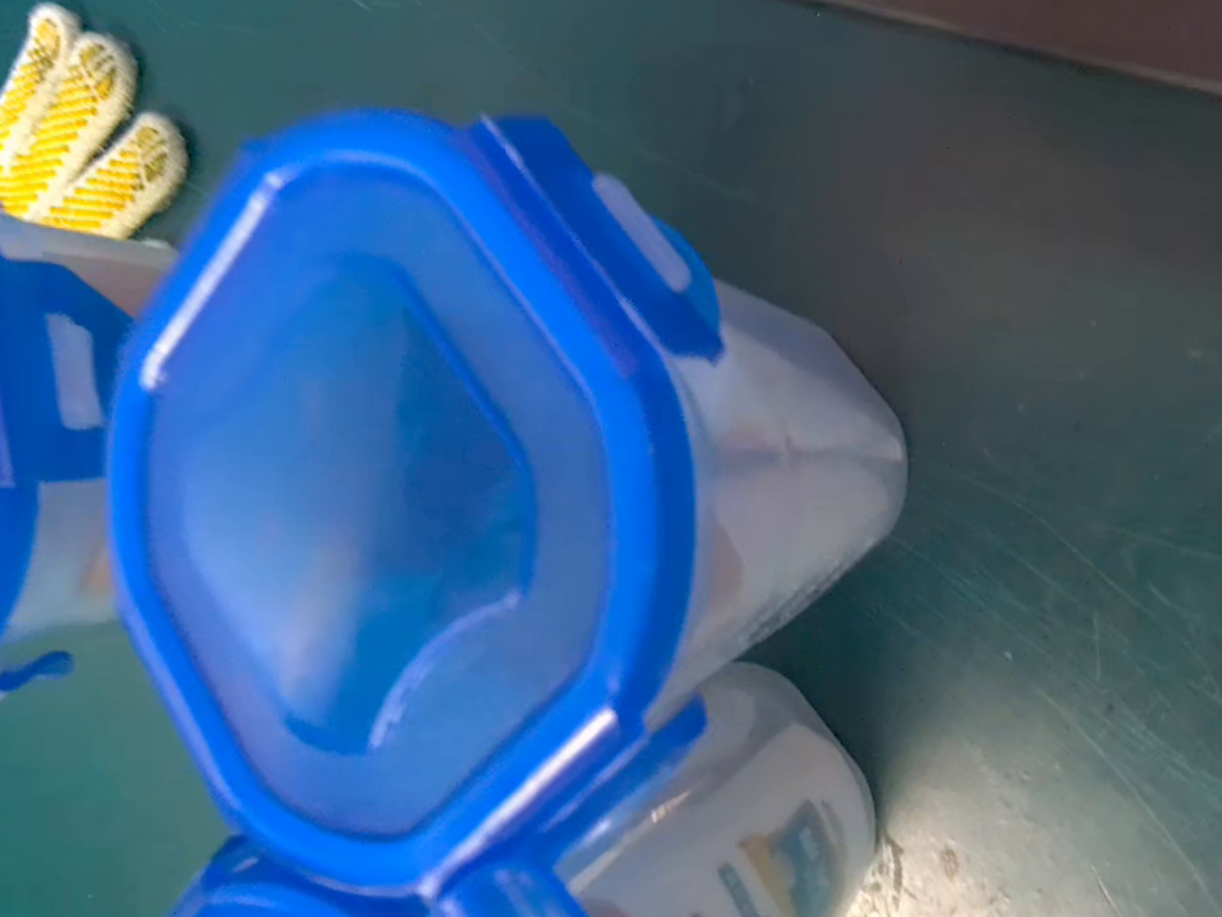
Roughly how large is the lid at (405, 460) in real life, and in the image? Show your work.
True size ≈ 8.7 cm
Opposite edges: (359, 889), (442, 125)
Apparent size = √((442 − 359)² + (889 − 125)²) = 768 px
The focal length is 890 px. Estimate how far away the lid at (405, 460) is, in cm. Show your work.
Distance from the camera = focal length × true size ÷ apparent size = 890 × 8.7 ÷ 768 = 10.1 cm
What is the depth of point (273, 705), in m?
0.117
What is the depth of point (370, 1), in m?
0.293
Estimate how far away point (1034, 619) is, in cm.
21.4
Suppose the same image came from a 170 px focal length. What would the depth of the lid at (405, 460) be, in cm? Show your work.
Distance from the camera = focal length × true size ÷ apparent size = 170 × 8.7 ÷ 768 = 1.9 cm
